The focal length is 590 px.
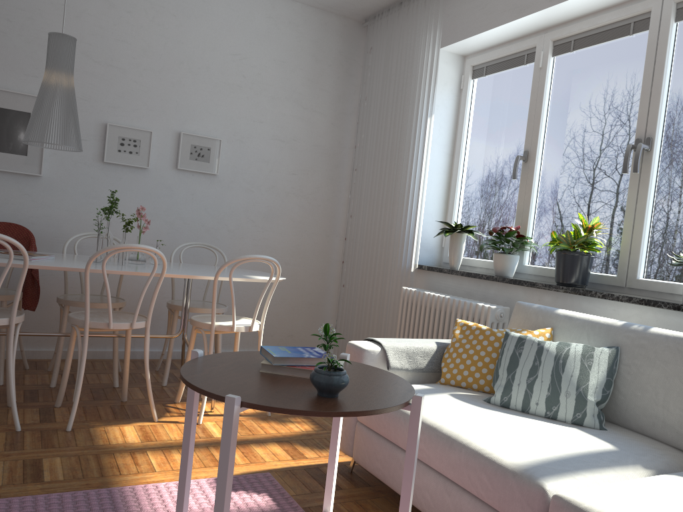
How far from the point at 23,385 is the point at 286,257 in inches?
85.2

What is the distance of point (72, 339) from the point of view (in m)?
3.09

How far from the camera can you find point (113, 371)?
143 inches

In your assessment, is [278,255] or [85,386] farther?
[278,255]

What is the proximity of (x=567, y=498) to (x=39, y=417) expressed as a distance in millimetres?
2534

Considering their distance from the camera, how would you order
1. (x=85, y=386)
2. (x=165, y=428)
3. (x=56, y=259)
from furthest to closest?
(x=85, y=386) → (x=56, y=259) → (x=165, y=428)

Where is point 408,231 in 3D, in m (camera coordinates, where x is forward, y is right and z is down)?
(4.16, 0.47, -0.24)

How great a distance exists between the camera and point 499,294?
3432 mm

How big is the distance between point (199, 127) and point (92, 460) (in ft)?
8.92

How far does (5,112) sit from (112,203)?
1.18 meters

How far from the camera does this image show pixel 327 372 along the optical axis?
1.38 metres

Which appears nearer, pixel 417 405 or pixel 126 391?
pixel 417 405

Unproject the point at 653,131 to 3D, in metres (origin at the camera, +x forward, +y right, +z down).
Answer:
(2.89, 1.53, -0.66)

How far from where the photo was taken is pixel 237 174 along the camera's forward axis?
4.65 metres

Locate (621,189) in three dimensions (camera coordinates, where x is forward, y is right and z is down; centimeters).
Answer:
(307, 145, -40)

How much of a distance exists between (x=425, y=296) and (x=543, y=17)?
1768 mm

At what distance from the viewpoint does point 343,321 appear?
4.90m

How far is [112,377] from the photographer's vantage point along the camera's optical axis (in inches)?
151

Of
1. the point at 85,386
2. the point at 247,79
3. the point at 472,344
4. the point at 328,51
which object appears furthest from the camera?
the point at 328,51

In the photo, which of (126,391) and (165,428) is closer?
(165,428)

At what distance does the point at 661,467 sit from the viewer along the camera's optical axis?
1903mm

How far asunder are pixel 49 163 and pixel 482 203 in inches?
116

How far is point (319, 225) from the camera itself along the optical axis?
16.5 ft
